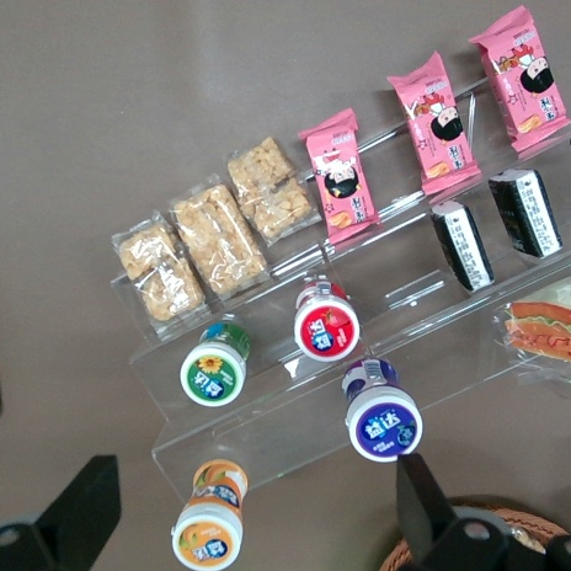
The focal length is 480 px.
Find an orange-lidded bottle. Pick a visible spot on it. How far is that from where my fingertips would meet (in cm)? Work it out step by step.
Where the fingertips would meet: at (262, 459), depth ≈ 15.5 cm
Orange-lidded bottle: at (209, 523), depth ≈ 37.3 cm
Ahead = object depth − fingertip depth = 37.3 − 15.5 = 21.8 cm
Right of the fingertips ≈ -5.5 cm
Down from the fingertips ≈ 12.7 cm
Total distance = √(ahead² + right² + down²) = √(21.8² + (-5.5)² + 12.7²) = 25.8 cm
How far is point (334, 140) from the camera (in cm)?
46.2
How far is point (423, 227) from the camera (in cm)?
54.6
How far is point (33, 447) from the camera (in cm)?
61.8
